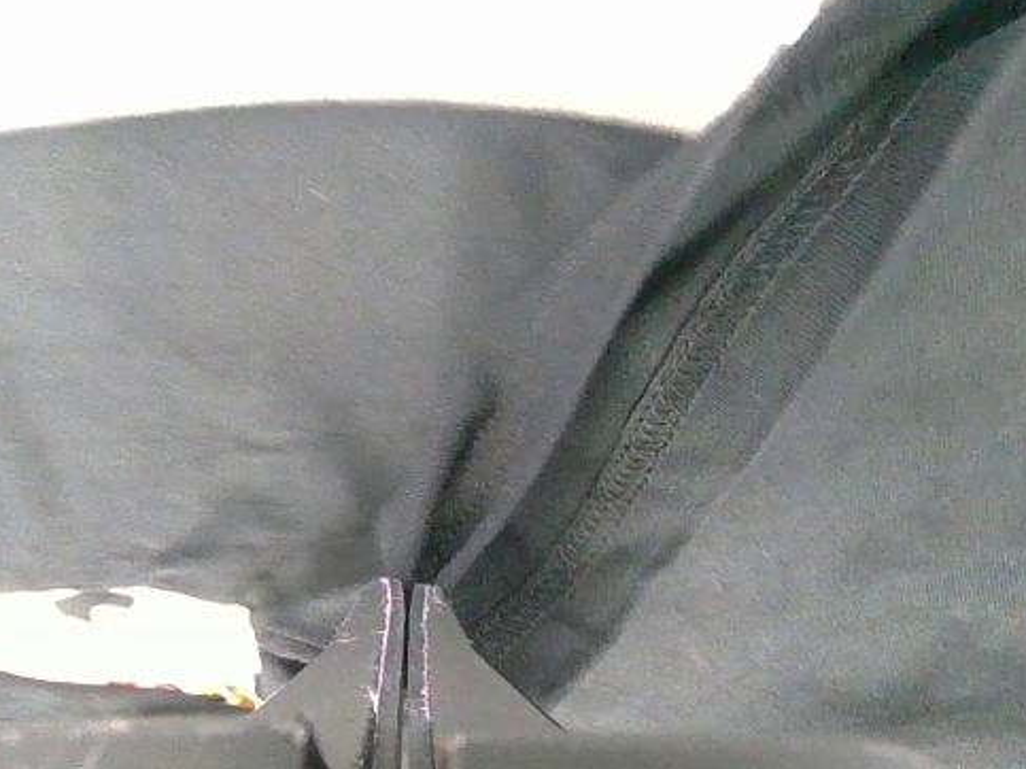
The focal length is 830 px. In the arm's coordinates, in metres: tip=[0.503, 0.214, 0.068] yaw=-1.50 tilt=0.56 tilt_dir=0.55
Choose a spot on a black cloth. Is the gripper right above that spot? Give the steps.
Black cloth: at (727, 413)
Where the gripper would land: (454, 529)
Error right in the picture ≈ 0.051 m
Error up in the picture ≈ 0.029 m
Picture right, in the arm's axes = (cos(yaw), sin(yaw)) = (cos(-1.50), sin(-1.50)) = (0.071, -0.997)
Picture up, in the arm's axes = (-sin(yaw), cos(yaw)) = (0.997, 0.071)
Move = error right * picture right + error up * picture up = 0.051 * (0.071, -0.997) + 0.029 * (0.997, 0.071) = (0.033, -0.049) m
Goal = tip + move = (0.503, 0.214) + (0.033, -0.049) = (0.536, 0.165) m
Distance to move = sqrt(0.033^2 + (-0.049)^2) = 0.059 m
Lined up (within 0.02 m)? 0.059 >= 0.02, so no
